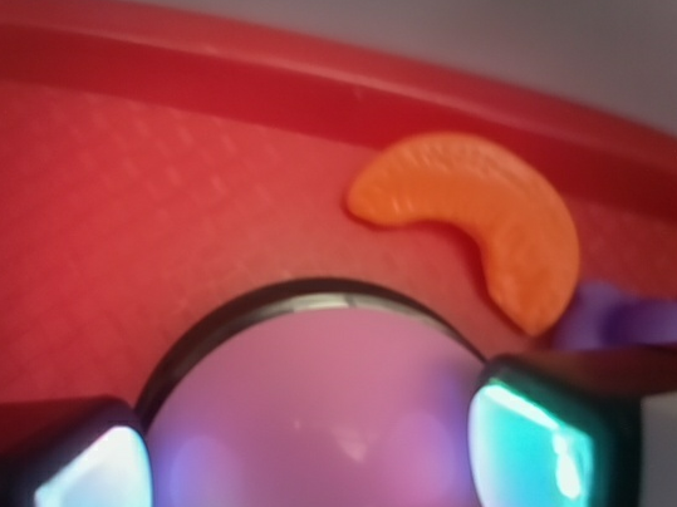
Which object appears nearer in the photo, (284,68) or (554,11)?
(284,68)

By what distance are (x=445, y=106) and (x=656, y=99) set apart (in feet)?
0.223

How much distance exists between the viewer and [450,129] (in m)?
0.100

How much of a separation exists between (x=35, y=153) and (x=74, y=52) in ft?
0.085

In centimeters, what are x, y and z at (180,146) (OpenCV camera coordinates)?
(-3.8, -2.6, 9.8)

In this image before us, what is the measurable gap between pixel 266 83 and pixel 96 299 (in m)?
0.063

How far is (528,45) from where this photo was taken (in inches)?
4.31

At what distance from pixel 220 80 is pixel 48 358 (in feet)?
0.245

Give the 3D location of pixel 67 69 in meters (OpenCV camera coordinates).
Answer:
(-0.065, -0.045, 0.093)

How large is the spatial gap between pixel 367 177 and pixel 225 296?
0.042m

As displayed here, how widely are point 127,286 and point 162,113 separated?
0.141 ft

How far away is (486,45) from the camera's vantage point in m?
0.107

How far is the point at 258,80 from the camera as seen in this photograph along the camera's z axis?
0.306 feet

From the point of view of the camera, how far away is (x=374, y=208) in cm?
9.5

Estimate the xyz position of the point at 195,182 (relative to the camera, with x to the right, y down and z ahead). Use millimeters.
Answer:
(-34, -17, 97)

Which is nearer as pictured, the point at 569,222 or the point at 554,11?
the point at 569,222

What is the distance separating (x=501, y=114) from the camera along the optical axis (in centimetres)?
9.8

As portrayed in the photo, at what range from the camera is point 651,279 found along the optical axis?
11.0 centimetres

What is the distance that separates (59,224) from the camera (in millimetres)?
92

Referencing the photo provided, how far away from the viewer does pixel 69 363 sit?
87 millimetres
